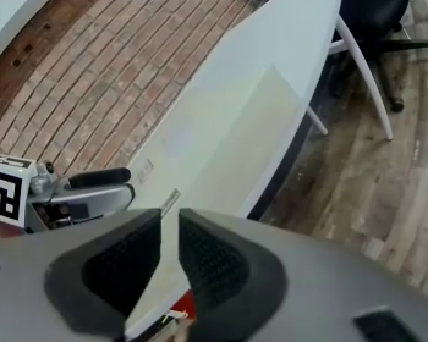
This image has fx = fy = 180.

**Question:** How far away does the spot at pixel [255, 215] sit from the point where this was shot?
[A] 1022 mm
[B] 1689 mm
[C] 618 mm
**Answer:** [A] 1022 mm

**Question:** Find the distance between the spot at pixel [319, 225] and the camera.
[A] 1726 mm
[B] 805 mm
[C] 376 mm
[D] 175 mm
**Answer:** [B] 805 mm

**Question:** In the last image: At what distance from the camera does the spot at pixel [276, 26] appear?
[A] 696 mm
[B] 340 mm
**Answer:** [B] 340 mm

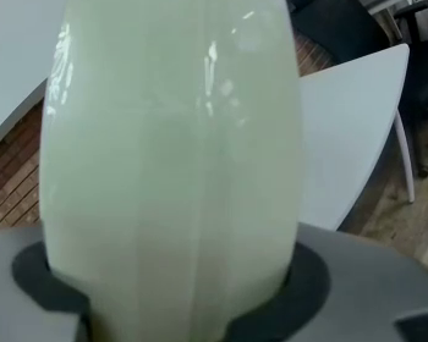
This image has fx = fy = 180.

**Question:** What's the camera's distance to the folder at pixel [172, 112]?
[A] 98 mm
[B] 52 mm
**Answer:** [B] 52 mm

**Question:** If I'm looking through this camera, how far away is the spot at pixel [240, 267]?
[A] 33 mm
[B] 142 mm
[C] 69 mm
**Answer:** [C] 69 mm

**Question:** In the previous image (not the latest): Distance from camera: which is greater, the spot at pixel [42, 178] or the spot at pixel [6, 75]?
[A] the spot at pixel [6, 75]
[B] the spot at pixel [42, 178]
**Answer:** [A] the spot at pixel [6, 75]

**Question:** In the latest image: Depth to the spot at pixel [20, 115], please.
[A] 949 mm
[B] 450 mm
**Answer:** [B] 450 mm

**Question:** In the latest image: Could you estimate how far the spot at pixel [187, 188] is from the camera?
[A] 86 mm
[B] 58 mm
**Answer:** [B] 58 mm

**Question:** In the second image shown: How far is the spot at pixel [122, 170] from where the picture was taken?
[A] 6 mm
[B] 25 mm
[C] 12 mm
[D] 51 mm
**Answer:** [D] 51 mm

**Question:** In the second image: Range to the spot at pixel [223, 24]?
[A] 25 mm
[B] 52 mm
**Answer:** [B] 52 mm

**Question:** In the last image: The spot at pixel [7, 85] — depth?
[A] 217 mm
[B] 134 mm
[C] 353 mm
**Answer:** [C] 353 mm

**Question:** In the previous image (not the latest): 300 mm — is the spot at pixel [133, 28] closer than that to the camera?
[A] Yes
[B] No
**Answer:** [B] No

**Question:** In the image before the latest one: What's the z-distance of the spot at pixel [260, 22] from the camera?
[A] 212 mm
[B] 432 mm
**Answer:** [B] 432 mm

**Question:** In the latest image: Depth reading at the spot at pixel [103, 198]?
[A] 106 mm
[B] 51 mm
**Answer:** [B] 51 mm

